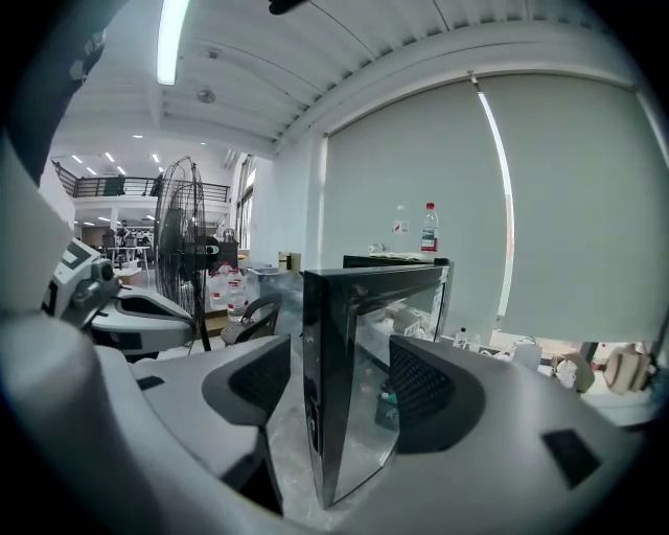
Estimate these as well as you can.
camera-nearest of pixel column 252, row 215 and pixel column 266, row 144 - Pixel column 266, row 144
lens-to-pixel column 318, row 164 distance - 177cm
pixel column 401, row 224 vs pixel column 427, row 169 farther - Pixel column 427, row 169
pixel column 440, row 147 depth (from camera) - 92cm
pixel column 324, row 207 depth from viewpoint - 185cm
